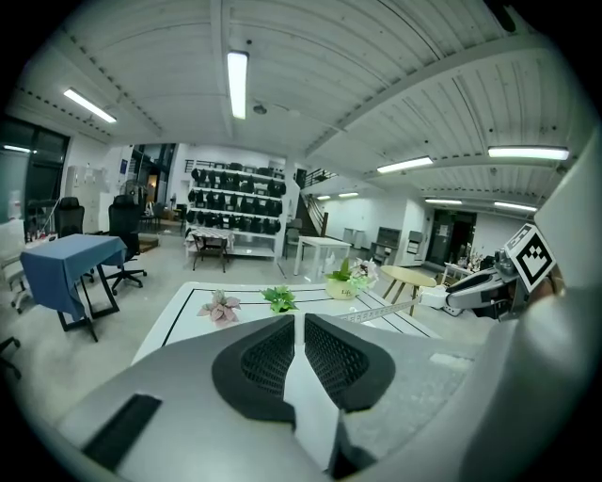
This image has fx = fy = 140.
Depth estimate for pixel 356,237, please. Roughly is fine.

5.3 m.

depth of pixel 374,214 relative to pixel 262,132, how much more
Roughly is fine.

2.2 m.

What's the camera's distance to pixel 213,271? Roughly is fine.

2.2 m.

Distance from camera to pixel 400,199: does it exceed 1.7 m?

Yes.

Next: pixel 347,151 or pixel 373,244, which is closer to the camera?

Pixel 347,151.

